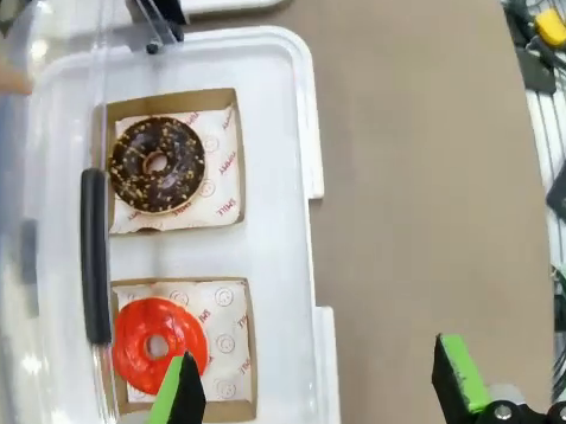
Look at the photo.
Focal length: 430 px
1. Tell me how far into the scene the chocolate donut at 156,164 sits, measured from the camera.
Roughly 15.8 in from the viewpoint.
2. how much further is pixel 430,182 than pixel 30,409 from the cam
Around 7.5 in deeper.
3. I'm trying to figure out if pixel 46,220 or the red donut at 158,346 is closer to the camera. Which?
Going with pixel 46,220.
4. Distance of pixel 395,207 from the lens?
Roughly 16.2 in.
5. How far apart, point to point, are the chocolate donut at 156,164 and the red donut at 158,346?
Best guess: 6.8 in.
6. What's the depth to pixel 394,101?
Somewhere near 16.8 in.
